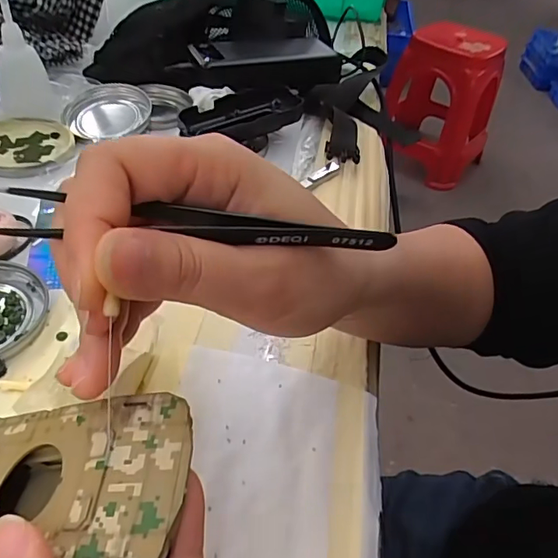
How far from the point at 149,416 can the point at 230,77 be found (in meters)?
0.414

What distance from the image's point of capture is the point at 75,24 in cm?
57.4

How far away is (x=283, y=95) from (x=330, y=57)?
97mm

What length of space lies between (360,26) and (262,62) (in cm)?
31.7

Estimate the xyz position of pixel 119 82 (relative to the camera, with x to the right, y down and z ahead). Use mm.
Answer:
(-153, -188, 474)

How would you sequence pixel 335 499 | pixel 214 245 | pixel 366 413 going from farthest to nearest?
pixel 366 413 > pixel 335 499 > pixel 214 245

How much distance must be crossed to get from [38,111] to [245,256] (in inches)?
15.76

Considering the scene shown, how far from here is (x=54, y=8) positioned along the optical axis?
0.520 metres

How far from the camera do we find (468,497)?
402 millimetres

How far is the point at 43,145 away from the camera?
0.420 metres

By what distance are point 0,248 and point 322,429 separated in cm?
22.8

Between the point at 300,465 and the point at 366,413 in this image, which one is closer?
the point at 300,465

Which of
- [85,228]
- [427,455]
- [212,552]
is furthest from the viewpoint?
[427,455]

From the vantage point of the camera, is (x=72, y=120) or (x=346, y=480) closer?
(x=346, y=480)

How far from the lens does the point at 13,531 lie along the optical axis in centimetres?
12.7

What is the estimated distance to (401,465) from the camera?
1103mm

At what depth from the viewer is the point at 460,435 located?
1146mm

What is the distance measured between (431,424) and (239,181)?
1104 mm

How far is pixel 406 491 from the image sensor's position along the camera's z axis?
424mm

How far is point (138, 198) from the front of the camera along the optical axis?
5.90 inches

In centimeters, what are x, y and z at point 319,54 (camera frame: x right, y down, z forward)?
(4.1, -23.3, 52.0)

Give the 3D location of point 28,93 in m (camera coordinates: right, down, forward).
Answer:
(-0.228, -0.168, 0.447)

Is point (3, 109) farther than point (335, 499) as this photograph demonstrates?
Yes
